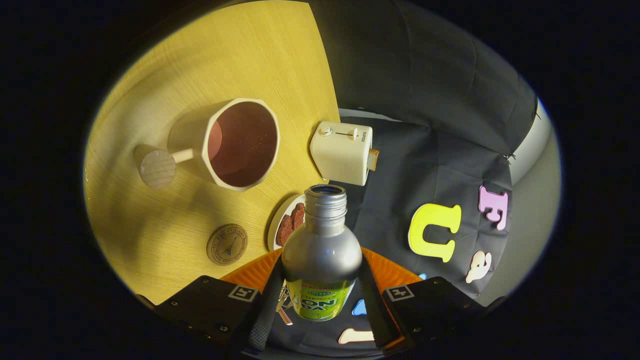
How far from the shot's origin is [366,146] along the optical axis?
39.4 centimetres

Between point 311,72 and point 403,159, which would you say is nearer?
point 311,72

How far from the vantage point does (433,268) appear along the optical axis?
1.799 feet

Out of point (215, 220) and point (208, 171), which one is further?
point (215, 220)

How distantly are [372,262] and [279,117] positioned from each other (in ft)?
1.02

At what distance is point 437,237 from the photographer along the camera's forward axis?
610 mm

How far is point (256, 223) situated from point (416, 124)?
1.06 meters

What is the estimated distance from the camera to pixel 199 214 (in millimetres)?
168

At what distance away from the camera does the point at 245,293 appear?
6.3 centimetres

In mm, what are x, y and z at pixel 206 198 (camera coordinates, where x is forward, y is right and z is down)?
(178, -157, 19)

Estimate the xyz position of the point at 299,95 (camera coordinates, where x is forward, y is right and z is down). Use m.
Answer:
(0.326, -0.059, -0.244)

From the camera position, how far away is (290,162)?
0.36 meters

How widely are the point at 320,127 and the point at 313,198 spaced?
382 mm

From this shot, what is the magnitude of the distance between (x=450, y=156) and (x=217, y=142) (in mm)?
1105

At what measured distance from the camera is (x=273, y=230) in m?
0.33

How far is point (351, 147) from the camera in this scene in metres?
0.40

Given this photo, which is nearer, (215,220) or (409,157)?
(215,220)

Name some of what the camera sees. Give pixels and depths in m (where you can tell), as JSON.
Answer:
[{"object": "cream toaster", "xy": [341, 152], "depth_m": 0.410}, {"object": "small round coaster", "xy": [227, 244], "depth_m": 0.217}, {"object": "bench", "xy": [210, 60]}, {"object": "cream faceted cup", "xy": [243, 144], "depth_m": 0.154}, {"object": "white plate", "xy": [277, 218], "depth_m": 0.331}]
